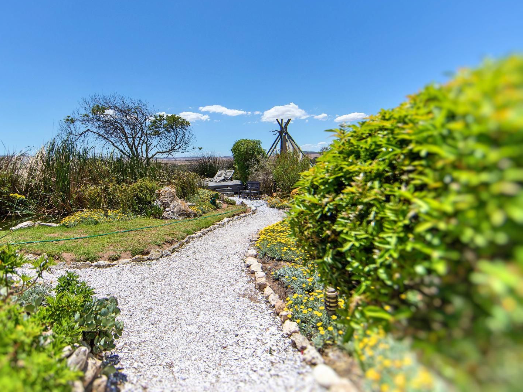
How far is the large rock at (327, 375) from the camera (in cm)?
144.4
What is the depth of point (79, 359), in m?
1.845
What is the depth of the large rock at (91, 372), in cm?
195.9
